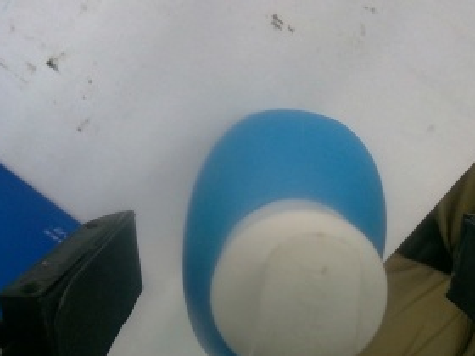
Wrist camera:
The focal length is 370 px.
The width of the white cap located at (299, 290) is 3.1 cm.
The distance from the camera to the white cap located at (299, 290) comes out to 5.9 cm.
